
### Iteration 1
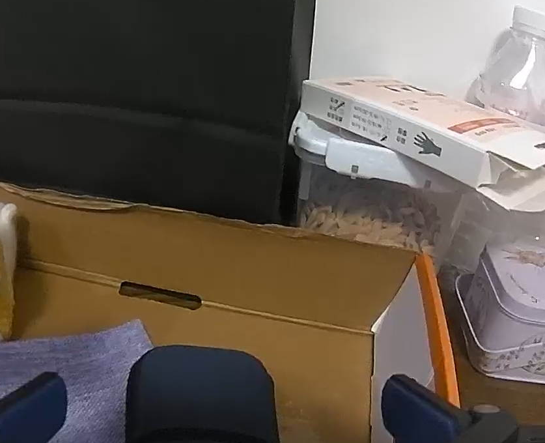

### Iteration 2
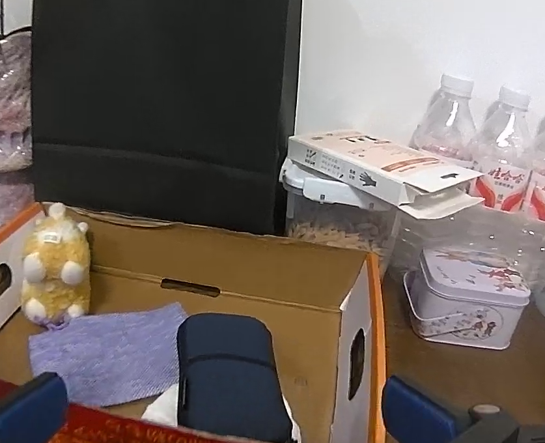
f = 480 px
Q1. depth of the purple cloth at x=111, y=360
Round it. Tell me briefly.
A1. Its depth is about 35 cm.

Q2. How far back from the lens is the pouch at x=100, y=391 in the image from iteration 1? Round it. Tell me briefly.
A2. About 24 cm.

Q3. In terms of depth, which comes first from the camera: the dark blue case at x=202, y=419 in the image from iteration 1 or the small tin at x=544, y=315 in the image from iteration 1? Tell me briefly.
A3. That's the dark blue case.

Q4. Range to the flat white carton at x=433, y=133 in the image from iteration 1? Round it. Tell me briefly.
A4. Somewhere near 24 cm.

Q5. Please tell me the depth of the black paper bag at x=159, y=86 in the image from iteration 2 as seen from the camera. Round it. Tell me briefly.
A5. Estimated at 40 cm.

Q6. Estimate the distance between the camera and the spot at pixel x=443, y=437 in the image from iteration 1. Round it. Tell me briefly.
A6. Depth: 9 cm.

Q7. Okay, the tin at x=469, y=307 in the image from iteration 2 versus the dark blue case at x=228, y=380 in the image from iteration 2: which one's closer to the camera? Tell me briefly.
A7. That would be the dark blue case.

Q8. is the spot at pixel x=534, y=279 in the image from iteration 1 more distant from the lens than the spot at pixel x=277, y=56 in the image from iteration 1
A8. Yep

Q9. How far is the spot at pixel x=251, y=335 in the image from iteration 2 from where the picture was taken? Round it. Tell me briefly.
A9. About 36 cm.

